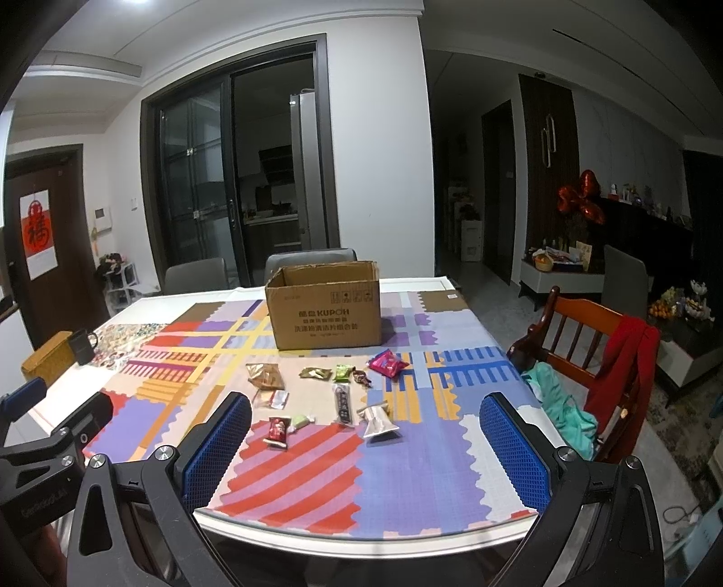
Which of these is closer to the viewer: the silver packet at (x=378, y=420) or the wooden chair at (x=582, y=314)? Answer in a sentence.
Answer: Out of the silver packet at (x=378, y=420) and the wooden chair at (x=582, y=314), closest to the camera is the silver packet.
The pink packet at (x=388, y=364) and the dark stick at (x=342, y=406): which is further from the camera? Answer in a sentence.
Answer: Ranking the pink packet at (x=388, y=364) and the dark stick at (x=342, y=406) by depth, the farther comes out as the pink packet.
Depth check: which is nearer the camera, the point at (x=588, y=347) or the brown bag at (x=265, y=376)? Answer in a sentence.
Answer: Of the point at (x=588, y=347) and the brown bag at (x=265, y=376), the one in front from the camera's view is the brown bag at (x=265, y=376).
From the camera, how far is the open cardboard box at (x=326, y=311)? Give it in millimeters. Answer in a sentence.
Answer: Seen from the camera, the open cardboard box at (x=326, y=311) lies at a depth of 556 mm.
How far back from the lens is the point at (x=332, y=200)? Give it in millimeters. Answer in a sentence.
Answer: The picture puts the point at (x=332, y=200) at a depth of 1596 mm.
Would you say the point at (x=288, y=512) or the point at (x=196, y=227) is farther from the camera? Answer in a sentence.
Answer: Of the point at (x=288, y=512) and the point at (x=196, y=227), the more remote from the camera is the point at (x=196, y=227).
How much farther than the point at (x=307, y=151) is the point at (x=521, y=235) from the camera? Give it in millimeters. Answer in a sentence.
Answer: Subtracting the depth of the point at (x=307, y=151) from that of the point at (x=521, y=235) gives 827 mm.
Looking at this photo, what's the depth of the point at (x=396, y=181)? Give it in millimeters. Answer in a sentence.
Answer: The distance from the camera to the point at (x=396, y=181) comes out to 1530 mm.
